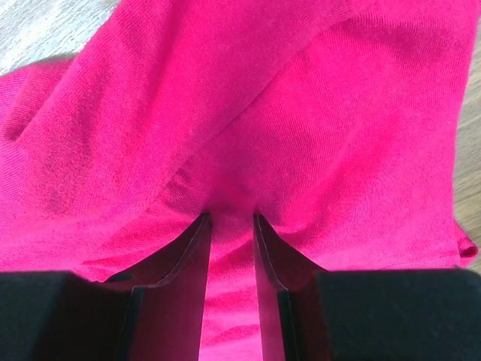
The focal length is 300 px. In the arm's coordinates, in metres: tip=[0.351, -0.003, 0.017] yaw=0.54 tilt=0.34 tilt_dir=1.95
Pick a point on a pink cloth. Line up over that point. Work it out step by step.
Pink cloth: pixel (308, 113)
Spot straight below the gripper: (230, 221)
Offset right in the picture ≈ 0.033 m
Offset up in the picture ≈ 0.056 m
Picture right, in the arm's axes = (cos(yaw), sin(yaw)) = (cos(0.54), sin(0.54)) = (0.858, 0.514)
Picture up, in the arm's axes = (-sin(yaw), cos(yaw)) = (-0.514, 0.858)
Move = offset right × picture right + offset up × picture up = 0.033 × (0.858, 0.514) + 0.056 × (-0.514, 0.858) = (0.000, 0.065) m
Target = tip + move = (0.351, -0.003) + (0.000, 0.065) = (0.351, 0.062) m
Length of the move = √(0.000² + 0.065²) = 0.065 m
Lined up to begin with (within 0.02 m)? 0.065 ≥ 0.02, so no
